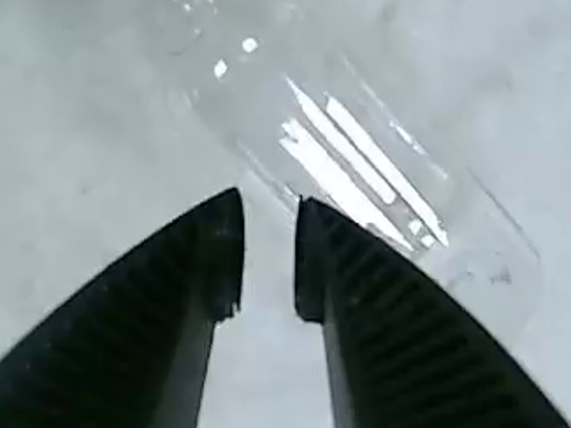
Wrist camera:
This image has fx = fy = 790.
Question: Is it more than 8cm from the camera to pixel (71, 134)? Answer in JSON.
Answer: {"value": true}

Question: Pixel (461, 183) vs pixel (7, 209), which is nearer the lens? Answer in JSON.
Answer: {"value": "pixel (7, 209)"}

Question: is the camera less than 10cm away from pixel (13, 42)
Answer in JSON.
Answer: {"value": false}

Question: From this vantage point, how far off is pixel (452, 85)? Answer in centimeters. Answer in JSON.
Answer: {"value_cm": 22.0}

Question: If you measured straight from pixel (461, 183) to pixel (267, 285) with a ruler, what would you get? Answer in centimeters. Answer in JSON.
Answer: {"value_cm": 6.4}

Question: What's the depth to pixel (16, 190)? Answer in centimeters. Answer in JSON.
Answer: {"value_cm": 18.7}

